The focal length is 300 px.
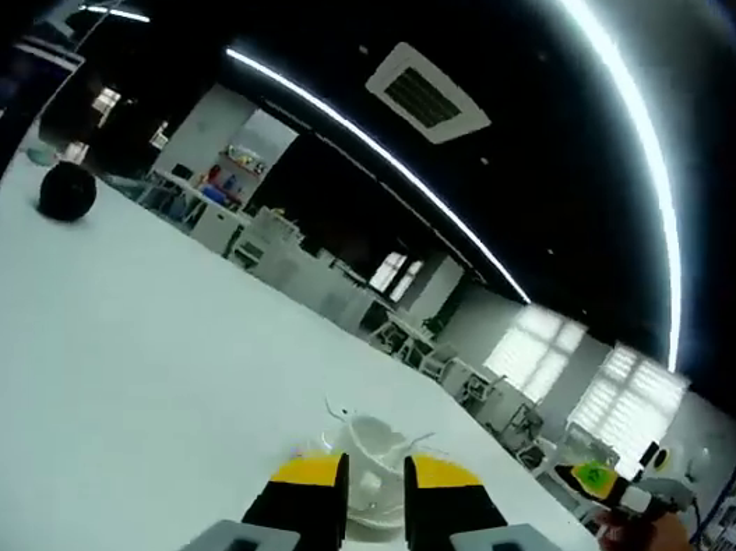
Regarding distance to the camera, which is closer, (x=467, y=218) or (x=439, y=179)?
(x=439, y=179)

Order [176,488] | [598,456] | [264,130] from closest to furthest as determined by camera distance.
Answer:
[176,488] < [598,456] < [264,130]

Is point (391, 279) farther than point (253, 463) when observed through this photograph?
Yes

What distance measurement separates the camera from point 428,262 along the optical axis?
605.5 cm

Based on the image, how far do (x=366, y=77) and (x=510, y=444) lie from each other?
17.439ft

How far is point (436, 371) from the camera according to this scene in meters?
3.87

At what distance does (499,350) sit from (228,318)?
18.587ft

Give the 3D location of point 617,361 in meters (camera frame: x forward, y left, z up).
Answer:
(3.239, -3.934, -1.156)

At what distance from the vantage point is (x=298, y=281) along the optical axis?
1042 millimetres

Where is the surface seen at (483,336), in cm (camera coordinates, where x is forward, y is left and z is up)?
(568.4, -240.5, -121.7)

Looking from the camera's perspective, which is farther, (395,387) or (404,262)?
(404,262)

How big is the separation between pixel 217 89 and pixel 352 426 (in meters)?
5.88

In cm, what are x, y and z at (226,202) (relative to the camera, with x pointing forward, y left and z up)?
(319.0, 167.1, 92.2)

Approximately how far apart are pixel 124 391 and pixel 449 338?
6.63 metres

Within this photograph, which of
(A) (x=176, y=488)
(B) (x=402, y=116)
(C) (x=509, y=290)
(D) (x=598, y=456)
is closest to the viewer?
(A) (x=176, y=488)

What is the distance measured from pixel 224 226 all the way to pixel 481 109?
2.50 m

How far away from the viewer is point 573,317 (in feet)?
14.25

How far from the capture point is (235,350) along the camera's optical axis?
399 millimetres

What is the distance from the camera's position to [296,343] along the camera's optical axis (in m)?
0.60

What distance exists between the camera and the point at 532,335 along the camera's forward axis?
4834 millimetres

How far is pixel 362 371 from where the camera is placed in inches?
27.57

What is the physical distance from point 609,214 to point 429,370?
299.3 centimetres

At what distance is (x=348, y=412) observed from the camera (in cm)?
44.4
